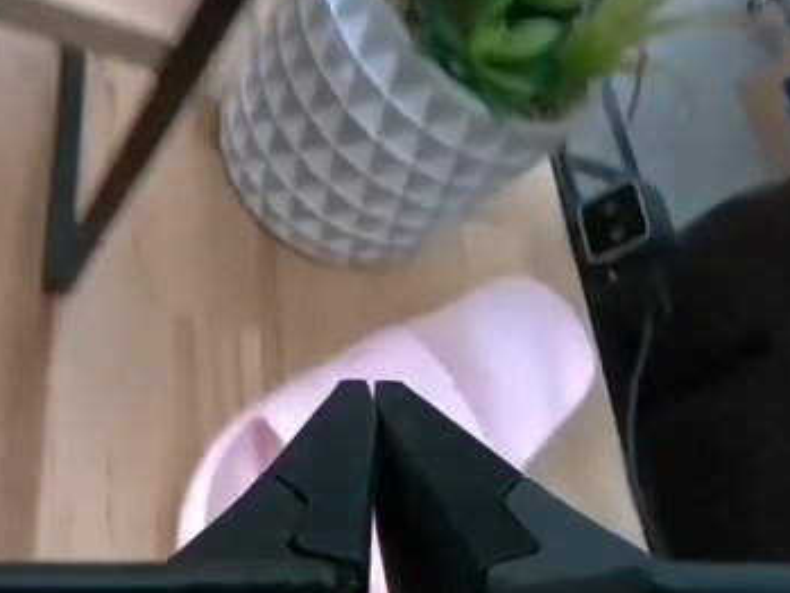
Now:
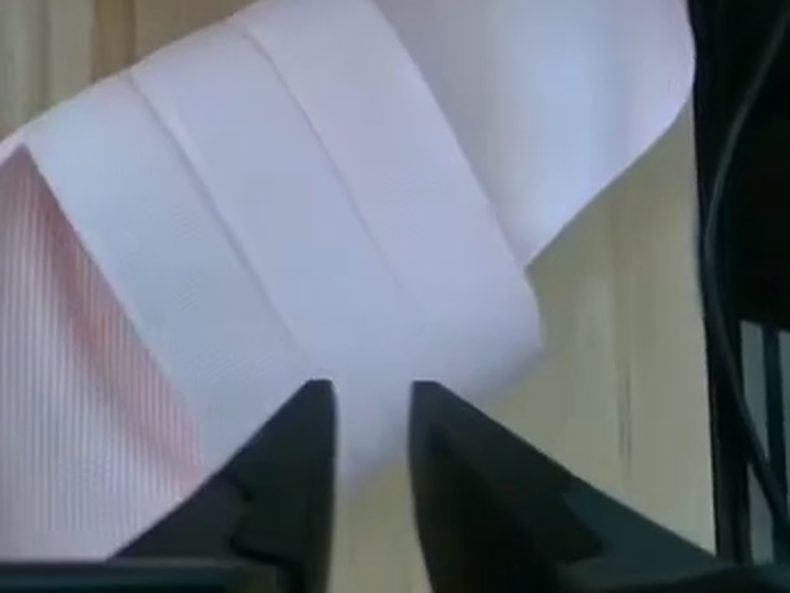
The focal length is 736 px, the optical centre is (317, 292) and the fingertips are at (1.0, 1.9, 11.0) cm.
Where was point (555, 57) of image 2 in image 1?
[513, 361]
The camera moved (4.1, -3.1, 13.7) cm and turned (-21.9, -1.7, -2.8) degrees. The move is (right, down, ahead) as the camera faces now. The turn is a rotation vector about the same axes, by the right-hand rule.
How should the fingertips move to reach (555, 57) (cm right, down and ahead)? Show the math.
Same point in image 1: (513, 361)
Lens distortion: small, but the point shifts too little to triangulate reliably
Depth ≈ 17.9 cm
Right of the camera = (x − centre x) × depth ÷ focal length = (555 − 317) × 17.9 ÷ 736 = 5.8 cm
Down from the camera = (y − centre y) × depth ÷ focal length = (57 − 292) × 17.9 ÷ 736 = -5.7 cm
Offset = (right, down, depth) − fingertips = (5.8, -5.7, 17.9) − (1.0, 1.9, 11.0) = (4.8, -7.6, 6.9) cm
Would the fingertips close on that exact spot? no
